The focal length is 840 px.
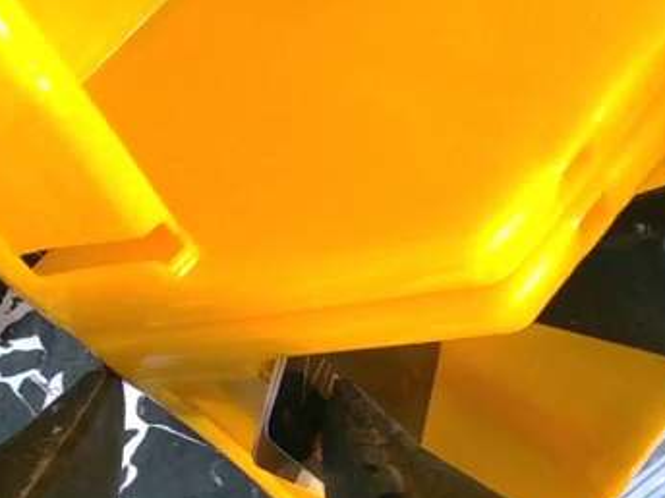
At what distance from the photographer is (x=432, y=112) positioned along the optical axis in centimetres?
11.1

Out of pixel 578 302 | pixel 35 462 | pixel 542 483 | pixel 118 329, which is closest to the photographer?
pixel 35 462

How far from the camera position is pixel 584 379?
0.224m

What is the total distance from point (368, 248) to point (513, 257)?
1.7cm

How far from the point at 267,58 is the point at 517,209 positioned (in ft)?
0.155

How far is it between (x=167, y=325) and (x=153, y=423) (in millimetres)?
87

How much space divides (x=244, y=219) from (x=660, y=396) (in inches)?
5.73

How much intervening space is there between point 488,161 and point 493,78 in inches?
0.52

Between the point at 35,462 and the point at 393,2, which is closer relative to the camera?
the point at 35,462

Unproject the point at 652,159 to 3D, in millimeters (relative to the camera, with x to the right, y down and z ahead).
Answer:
(41, -12, 116)

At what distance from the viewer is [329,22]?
0.126 meters

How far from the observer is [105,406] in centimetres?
11.9

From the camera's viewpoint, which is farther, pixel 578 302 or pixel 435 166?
pixel 578 302

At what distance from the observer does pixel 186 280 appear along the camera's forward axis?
110 millimetres

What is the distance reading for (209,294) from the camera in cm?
10.9

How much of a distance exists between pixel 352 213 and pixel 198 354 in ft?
0.106

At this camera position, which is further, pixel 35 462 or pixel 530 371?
pixel 530 371

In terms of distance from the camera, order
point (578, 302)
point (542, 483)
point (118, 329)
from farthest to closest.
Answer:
point (542, 483) → point (578, 302) → point (118, 329)

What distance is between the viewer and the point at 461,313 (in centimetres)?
10.4

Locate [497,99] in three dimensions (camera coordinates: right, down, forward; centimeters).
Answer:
(2.0, -1.9, 10.8)

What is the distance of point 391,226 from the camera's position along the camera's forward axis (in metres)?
0.103

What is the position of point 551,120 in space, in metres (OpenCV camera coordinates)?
(0.026, -0.015, 0.104)

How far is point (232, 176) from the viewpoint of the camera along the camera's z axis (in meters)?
0.116
